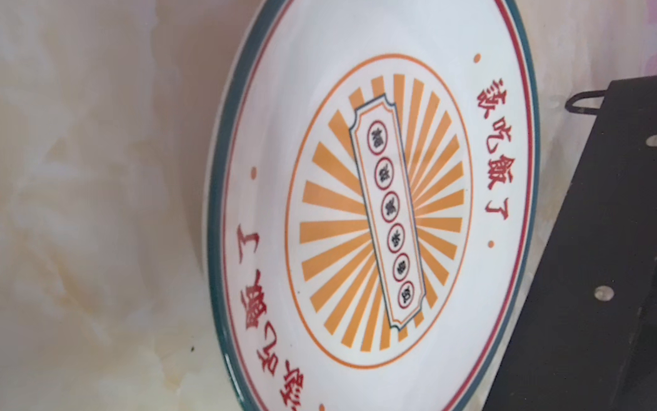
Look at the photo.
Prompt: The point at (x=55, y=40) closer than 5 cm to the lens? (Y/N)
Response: N

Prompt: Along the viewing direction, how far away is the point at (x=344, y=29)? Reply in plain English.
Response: 15.1 cm.

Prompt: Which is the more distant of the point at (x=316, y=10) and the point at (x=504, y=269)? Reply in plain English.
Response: I'd go with the point at (x=504, y=269).

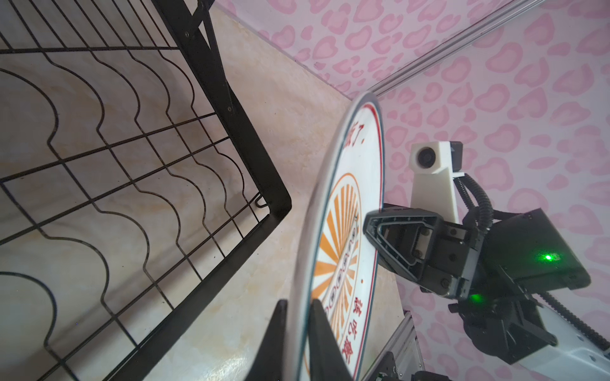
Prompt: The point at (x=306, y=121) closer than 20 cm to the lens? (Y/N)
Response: N

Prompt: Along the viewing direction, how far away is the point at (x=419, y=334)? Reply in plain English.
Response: 70.9 cm.

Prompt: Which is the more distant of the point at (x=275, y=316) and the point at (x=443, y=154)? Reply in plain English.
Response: I'd go with the point at (x=443, y=154).

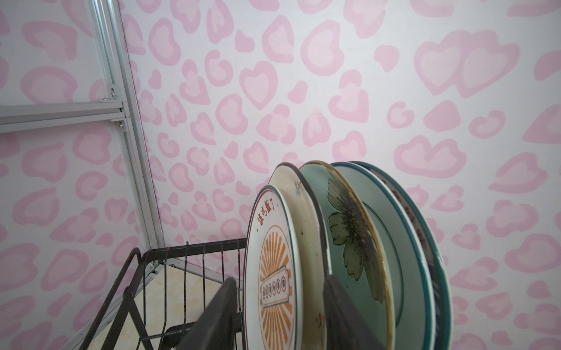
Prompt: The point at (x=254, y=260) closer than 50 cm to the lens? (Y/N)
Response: Y

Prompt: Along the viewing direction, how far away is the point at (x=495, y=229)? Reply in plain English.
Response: 32.8 cm.

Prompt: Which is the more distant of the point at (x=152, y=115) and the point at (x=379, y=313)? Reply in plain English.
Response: I'd go with the point at (x=152, y=115).

